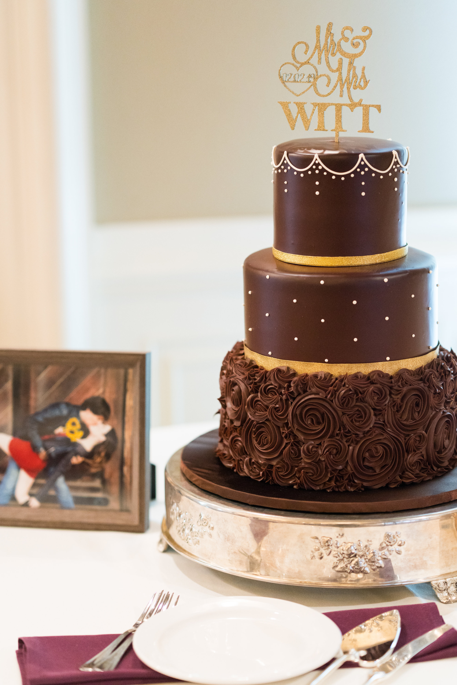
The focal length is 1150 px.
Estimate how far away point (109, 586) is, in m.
1.295
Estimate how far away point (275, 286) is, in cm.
130.0
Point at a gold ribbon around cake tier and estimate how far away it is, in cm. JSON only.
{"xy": [340, 368], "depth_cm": 128.6}
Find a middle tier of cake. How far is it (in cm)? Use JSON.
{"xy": [341, 309], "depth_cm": 127.3}
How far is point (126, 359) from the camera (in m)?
1.454
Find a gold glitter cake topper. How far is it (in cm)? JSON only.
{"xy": [329, 78], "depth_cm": 133.7}
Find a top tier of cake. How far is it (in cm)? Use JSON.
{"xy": [340, 199], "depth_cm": 128.6}
